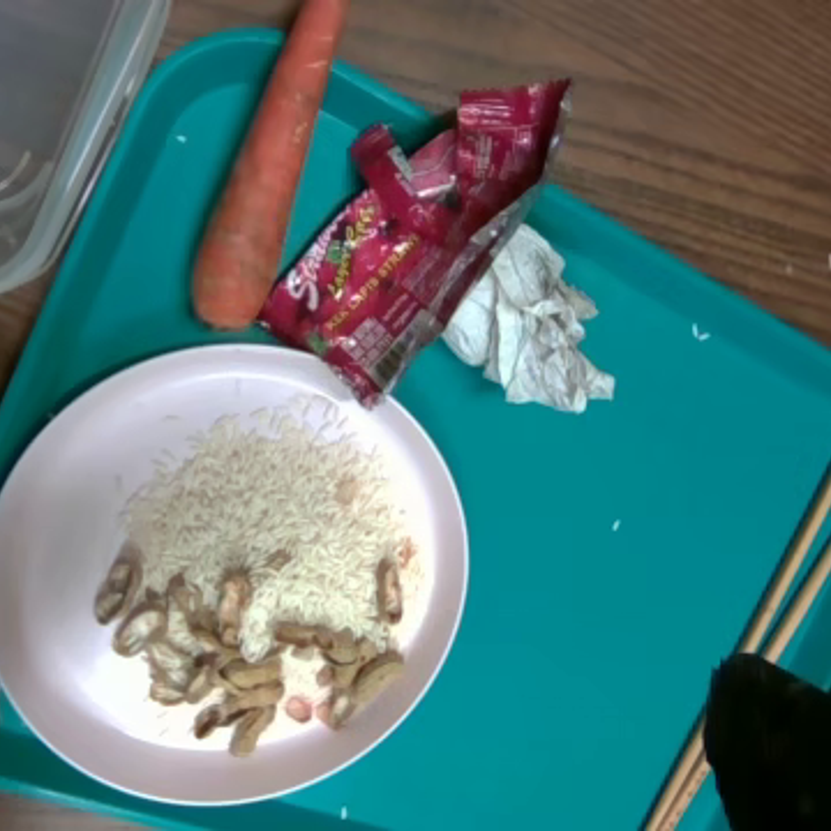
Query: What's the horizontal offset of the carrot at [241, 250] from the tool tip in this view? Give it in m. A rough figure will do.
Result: The lateral offset of the carrot at [241, 250] from the gripper fingertips is 0.04 meters to the left.
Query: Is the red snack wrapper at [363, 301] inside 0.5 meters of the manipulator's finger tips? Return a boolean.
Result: true
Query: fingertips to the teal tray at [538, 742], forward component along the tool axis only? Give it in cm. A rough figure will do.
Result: In the pointing direction, the distance still to close between the jaws and the teal tray at [538, 742] is 18 centimeters.
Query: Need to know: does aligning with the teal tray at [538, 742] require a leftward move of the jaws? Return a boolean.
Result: false
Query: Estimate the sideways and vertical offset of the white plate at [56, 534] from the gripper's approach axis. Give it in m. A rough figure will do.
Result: The in-plane displacement from the gripper axis to the white plate at [56, 534] amounts to 0.11 meters to the left and 0.09 meters down.
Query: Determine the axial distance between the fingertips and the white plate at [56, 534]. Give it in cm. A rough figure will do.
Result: The forward distance from the fingertips along the gripper's axis to the white plate at [56, 534] is 16 centimeters.
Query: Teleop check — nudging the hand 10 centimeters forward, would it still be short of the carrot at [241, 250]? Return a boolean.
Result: true
